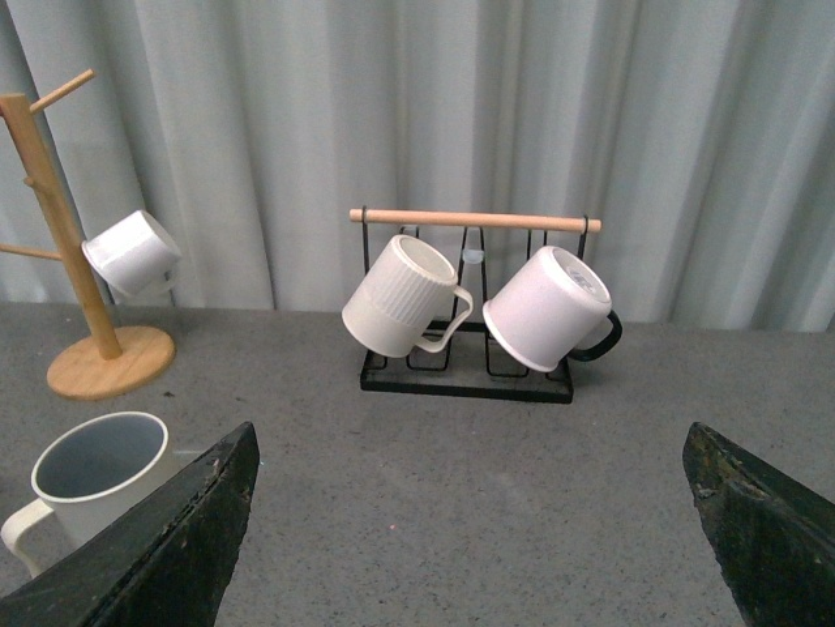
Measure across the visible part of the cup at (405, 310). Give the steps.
True size ≈ 11.3 cm
Opposite edges: (377, 353), (443, 257)
Size in the image = √((443 - 377)² + (353 - 257)²) = 116 px
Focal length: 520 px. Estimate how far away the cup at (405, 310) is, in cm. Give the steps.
Distance from the camera = focal length × true size / size in the image = 520 × 11.3 / 116 = 50.7 cm
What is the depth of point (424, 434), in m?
0.497
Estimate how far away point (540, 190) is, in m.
0.625
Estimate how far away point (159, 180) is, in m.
0.624
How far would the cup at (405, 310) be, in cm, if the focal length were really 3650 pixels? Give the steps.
Distance from the camera = focal length × true size / size in the image = 3650 × 11.3 / 116 = 355.6 cm
